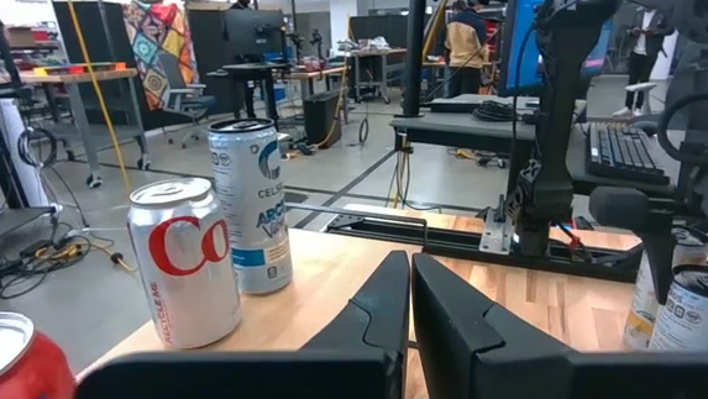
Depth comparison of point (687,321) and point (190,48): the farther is point (190,48).
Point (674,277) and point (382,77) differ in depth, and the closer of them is point (674,277).
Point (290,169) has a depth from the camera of 3.90 meters.
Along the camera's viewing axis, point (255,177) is 0.33 meters out.
